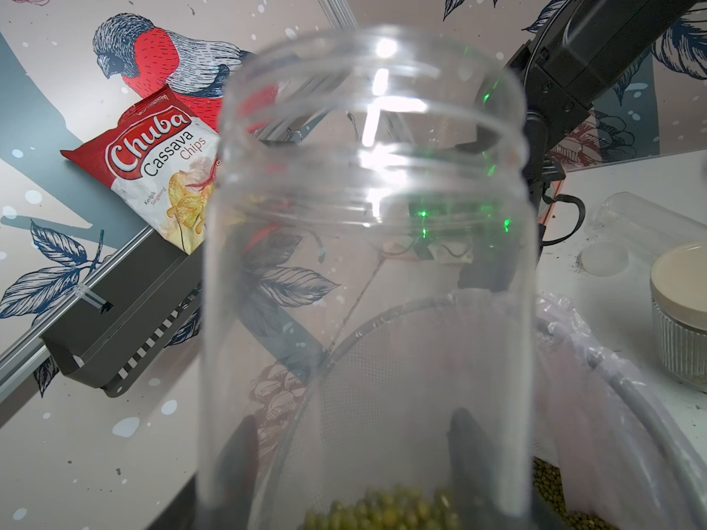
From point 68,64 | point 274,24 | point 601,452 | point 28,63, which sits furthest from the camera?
point 274,24

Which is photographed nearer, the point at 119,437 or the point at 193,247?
the point at 193,247

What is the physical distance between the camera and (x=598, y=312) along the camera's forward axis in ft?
1.405

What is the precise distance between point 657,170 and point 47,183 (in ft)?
3.179

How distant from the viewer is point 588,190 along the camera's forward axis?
57.7 cm

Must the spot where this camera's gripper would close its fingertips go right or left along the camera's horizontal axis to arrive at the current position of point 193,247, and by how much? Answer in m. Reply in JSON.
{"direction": "left", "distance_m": 0.228}

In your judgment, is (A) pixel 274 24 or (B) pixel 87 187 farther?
(A) pixel 274 24

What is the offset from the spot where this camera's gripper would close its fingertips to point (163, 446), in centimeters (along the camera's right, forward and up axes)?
(-32.4, 41.0, -24.2)

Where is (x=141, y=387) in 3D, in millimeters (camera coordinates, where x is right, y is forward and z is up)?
(-351, 487, -189)

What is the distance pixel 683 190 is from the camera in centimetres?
47.6

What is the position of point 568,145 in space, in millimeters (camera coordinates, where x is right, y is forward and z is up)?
(479, 674, 250)

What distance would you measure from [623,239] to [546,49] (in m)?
0.401

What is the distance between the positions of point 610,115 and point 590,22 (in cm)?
55.8

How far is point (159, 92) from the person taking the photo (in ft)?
1.555

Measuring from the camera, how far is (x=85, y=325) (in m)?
0.398

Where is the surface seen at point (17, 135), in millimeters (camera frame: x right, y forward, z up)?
(-458, 390, 165)

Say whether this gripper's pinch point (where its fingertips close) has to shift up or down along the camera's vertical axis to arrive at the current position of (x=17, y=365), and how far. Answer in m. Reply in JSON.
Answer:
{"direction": "down", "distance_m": 0.067}

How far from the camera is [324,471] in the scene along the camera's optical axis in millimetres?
71

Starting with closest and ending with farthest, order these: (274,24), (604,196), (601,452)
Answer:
(601,452)
(604,196)
(274,24)

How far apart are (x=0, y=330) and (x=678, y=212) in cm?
96.9

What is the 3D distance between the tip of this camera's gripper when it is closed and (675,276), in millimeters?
341

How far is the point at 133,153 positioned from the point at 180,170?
0.213ft

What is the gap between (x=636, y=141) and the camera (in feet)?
1.981

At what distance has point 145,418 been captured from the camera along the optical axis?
48.9 centimetres

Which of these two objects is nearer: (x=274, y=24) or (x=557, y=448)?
(x=557, y=448)

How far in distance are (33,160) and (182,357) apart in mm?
347

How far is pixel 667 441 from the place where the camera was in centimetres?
11.9
